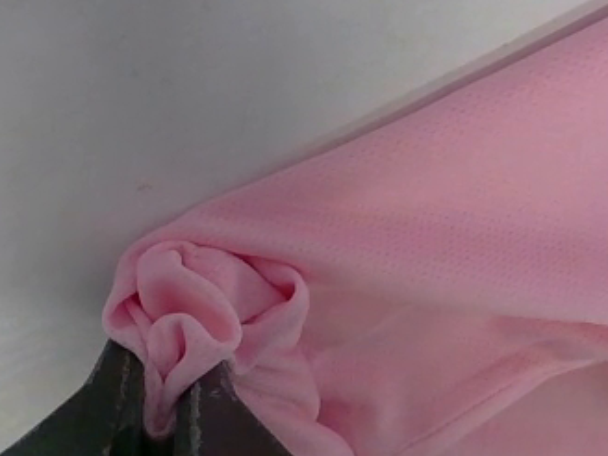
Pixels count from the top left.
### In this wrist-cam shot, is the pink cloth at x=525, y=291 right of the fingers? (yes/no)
yes

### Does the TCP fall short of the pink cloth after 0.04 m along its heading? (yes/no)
no

